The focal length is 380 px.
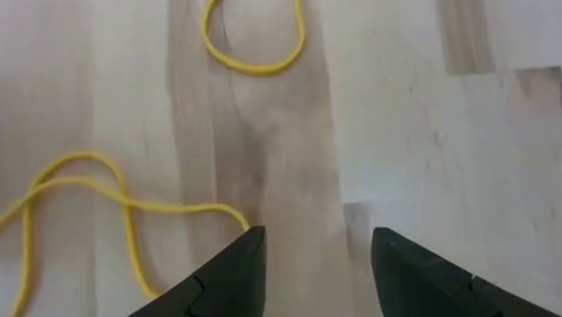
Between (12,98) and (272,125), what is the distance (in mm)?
97

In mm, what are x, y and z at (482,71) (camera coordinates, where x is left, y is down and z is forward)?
(-75, -32, 141)

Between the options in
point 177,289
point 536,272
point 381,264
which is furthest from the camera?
point 536,272

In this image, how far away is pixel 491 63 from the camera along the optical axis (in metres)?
0.142

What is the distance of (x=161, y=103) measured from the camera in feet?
0.462

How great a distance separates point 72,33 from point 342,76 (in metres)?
0.104

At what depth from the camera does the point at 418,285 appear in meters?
0.075

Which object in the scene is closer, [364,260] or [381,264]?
[381,264]

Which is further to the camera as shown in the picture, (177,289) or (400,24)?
(400,24)

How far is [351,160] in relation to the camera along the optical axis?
13.6 cm

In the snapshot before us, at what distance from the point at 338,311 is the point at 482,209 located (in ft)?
0.204

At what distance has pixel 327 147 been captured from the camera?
0.137m

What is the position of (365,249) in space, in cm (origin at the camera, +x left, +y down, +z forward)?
(-2.9, 3.2, 13.0)

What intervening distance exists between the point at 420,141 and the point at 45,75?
0.141 metres

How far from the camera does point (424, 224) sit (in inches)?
5.16

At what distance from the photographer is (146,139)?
13.9cm

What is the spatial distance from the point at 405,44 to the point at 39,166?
0.142 metres

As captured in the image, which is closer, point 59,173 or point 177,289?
point 177,289

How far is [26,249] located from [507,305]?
14.4cm

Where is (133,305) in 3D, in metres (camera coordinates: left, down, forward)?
(0.051, 0.050, 0.128)

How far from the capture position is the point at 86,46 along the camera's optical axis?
5.74 inches

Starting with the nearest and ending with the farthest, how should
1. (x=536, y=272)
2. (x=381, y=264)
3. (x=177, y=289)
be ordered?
1. (x=177, y=289)
2. (x=381, y=264)
3. (x=536, y=272)

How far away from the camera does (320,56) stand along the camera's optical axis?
0.143m
